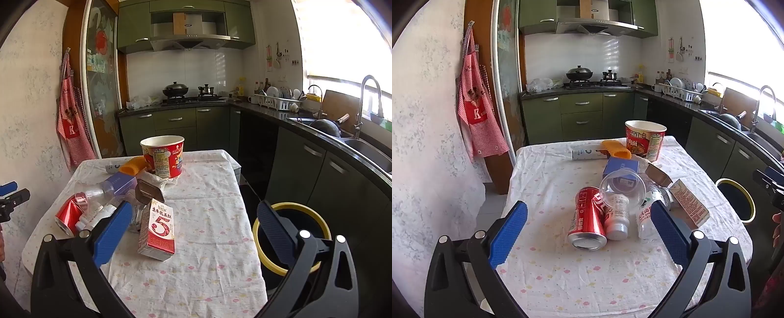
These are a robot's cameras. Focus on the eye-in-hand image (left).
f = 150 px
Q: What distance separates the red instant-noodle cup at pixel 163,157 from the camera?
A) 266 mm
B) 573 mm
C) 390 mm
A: C) 390 mm
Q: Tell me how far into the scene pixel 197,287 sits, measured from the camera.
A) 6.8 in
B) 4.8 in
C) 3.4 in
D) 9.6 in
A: A) 6.8 in
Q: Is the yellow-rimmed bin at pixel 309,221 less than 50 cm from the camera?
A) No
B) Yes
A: B) Yes
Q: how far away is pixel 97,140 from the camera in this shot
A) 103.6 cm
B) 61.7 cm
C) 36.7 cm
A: A) 103.6 cm
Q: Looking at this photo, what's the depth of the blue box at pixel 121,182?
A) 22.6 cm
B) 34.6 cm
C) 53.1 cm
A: B) 34.6 cm
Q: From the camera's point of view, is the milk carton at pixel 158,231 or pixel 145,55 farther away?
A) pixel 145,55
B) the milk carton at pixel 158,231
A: A) pixel 145,55
